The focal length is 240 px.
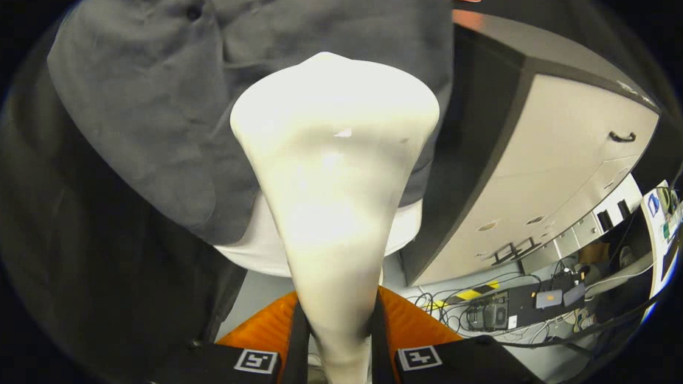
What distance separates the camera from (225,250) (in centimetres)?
35.9

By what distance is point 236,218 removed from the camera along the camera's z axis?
304 mm

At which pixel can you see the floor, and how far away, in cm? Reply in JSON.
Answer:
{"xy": [436, 295], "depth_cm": 103.6}

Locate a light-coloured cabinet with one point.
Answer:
(561, 170)

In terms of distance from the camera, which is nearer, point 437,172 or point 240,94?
point 240,94

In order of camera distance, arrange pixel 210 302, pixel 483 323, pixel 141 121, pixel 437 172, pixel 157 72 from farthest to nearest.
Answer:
pixel 210 302
pixel 483 323
pixel 437 172
pixel 141 121
pixel 157 72

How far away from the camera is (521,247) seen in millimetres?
580

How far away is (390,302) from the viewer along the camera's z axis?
120 mm

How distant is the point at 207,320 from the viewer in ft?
3.152

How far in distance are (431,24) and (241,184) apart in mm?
278

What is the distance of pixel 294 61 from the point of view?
178mm

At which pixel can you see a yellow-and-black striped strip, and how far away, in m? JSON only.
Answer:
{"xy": [476, 292], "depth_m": 1.001}

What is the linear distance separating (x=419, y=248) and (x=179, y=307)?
1043mm

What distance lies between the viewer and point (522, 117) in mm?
159

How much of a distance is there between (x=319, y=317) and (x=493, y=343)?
0.085 meters

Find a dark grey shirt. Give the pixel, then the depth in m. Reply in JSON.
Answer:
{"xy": [274, 67], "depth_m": 0.178}

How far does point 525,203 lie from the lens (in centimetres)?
31.7

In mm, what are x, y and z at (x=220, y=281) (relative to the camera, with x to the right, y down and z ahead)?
(-685, 577, 1153)

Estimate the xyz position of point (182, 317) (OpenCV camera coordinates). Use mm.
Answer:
(-720, 649, 768)

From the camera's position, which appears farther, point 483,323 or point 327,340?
point 483,323

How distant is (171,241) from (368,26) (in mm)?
1152
